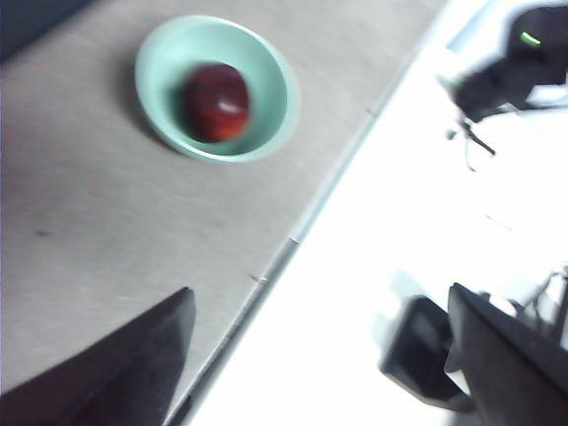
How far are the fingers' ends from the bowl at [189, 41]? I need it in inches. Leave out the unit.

12.1

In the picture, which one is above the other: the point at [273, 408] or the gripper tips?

the gripper tips

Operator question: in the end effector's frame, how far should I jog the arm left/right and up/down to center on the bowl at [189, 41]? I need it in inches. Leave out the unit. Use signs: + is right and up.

-4.3, 2.2

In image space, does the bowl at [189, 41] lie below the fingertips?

no

